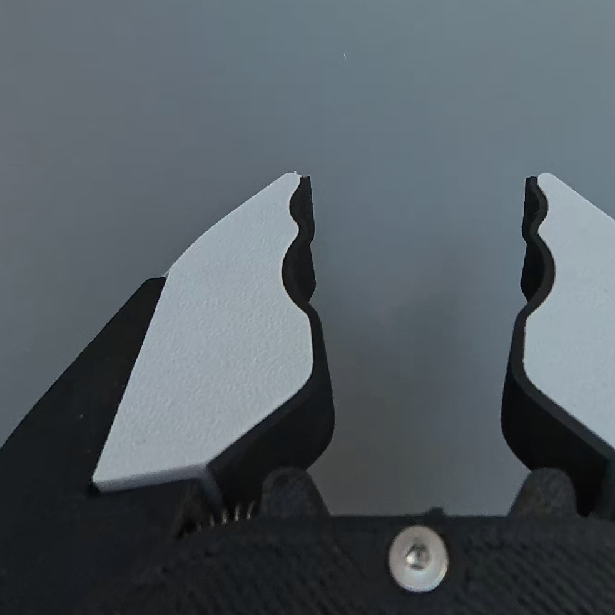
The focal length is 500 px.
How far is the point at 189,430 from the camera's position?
75 mm

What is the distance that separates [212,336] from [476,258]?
12.8cm

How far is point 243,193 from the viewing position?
19.4cm

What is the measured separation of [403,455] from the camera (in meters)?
0.187

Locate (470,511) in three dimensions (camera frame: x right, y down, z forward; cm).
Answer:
(5.8, 7.0, 18.5)

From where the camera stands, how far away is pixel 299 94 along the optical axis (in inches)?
7.60

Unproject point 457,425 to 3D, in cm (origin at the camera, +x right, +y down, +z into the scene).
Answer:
(5.5, 4.2, 18.5)

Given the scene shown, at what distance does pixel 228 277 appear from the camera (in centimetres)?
9.7

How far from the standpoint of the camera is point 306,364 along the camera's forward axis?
0.079 meters

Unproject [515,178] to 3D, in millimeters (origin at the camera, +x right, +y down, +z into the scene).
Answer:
(83, -50, 184)

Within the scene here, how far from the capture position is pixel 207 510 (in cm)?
7.3

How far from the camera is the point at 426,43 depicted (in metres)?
0.188

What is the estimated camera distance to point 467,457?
7.28 inches
